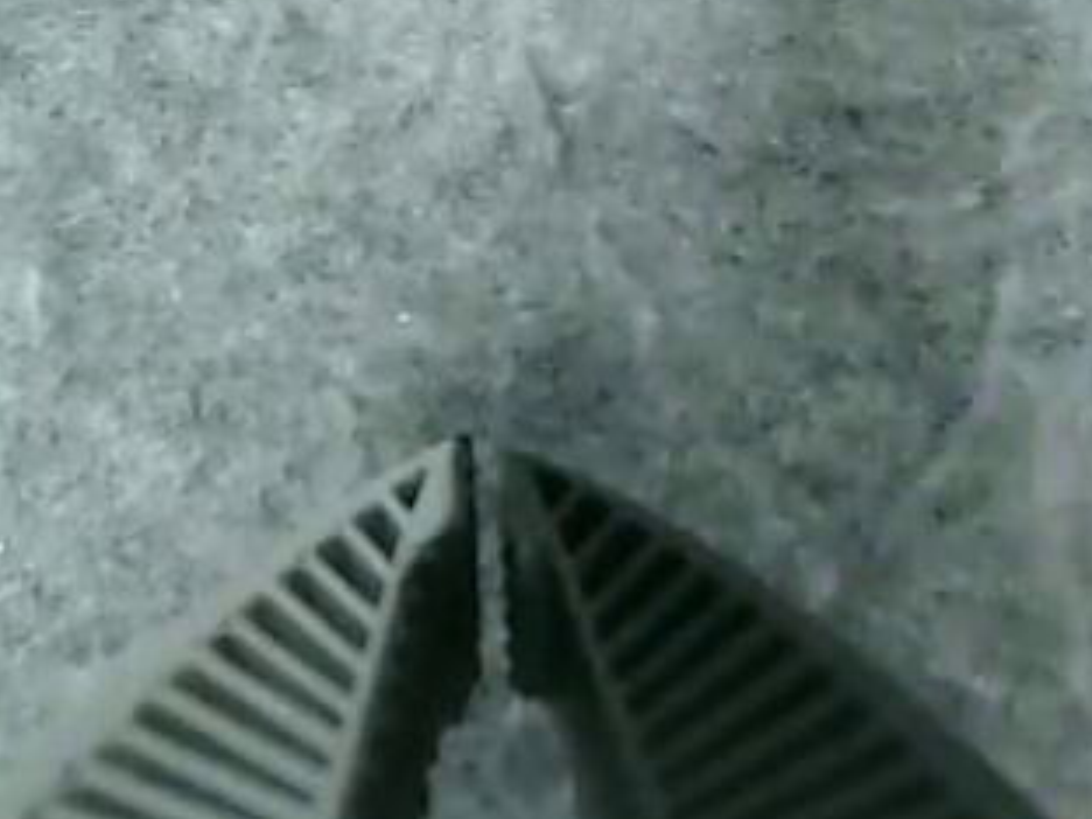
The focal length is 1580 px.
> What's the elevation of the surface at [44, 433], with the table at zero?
0.0 cm
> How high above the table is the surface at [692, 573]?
4.4 cm
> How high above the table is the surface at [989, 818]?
6.7 cm
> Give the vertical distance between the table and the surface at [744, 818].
6.5 cm
